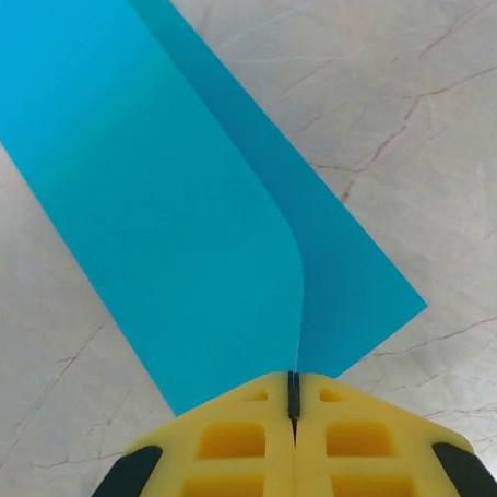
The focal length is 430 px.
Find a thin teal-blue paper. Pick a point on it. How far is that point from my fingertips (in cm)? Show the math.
Where the fingertips would meet: at (295, 398), depth ≈ 9.3 cm
Thin teal-blue paper: at (224, 259), depth ≈ 15.5 cm
Ahead = object depth − fingertip depth = 15.5 − 9.3 = 6.2 cm
Right of the fingertips ≈ -2.5 cm
Down from the fingertips ≈ -2.7 cm
Straight-line distance = √(ahead² + right² + down²) = √(6.2² + (-2.5)² + (-2.7)²) = 7.2 cm
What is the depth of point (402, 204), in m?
0.152
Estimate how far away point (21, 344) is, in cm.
17.8
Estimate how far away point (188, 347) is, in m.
0.154
